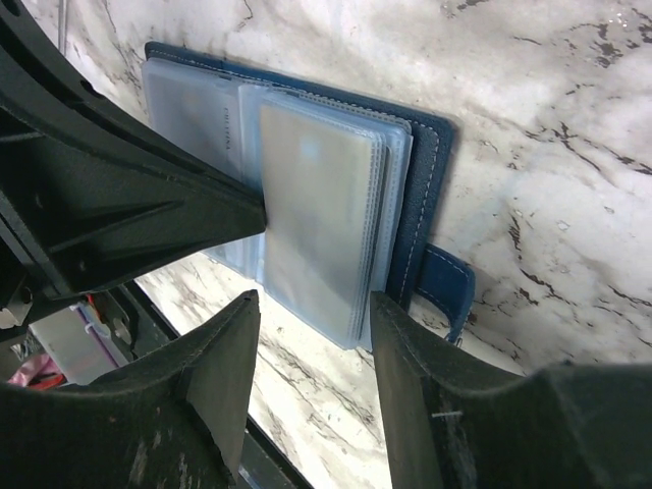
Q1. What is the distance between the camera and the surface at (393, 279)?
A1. 0.147 m

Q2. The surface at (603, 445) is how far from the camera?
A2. 0.029 m

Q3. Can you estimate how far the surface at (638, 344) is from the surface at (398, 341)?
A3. 0.071 m

